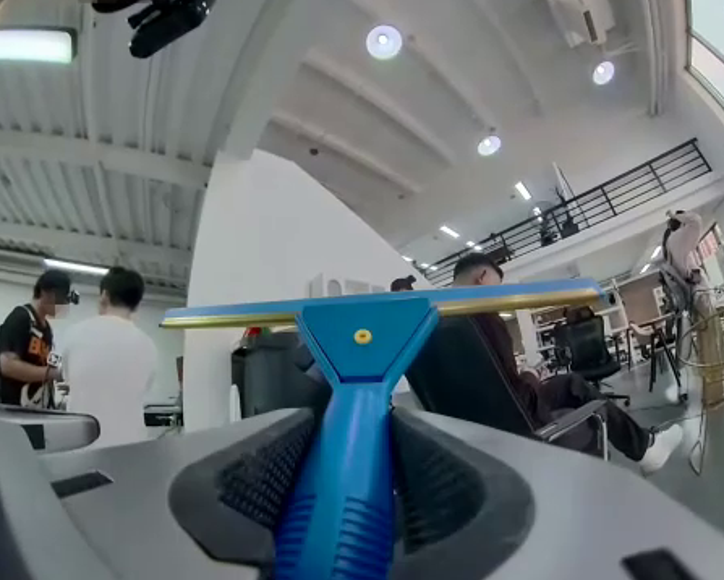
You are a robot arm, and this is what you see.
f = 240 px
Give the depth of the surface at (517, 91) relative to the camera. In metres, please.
approximately 4.40 m

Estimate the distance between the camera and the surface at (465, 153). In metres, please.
approximately 6.33 m

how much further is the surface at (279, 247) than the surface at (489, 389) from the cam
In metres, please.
approximately 2.09 m

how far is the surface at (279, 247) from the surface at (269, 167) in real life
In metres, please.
approximately 1.22 m

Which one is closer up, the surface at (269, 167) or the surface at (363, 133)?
the surface at (269, 167)

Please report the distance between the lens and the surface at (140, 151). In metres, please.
approximately 1.46 m

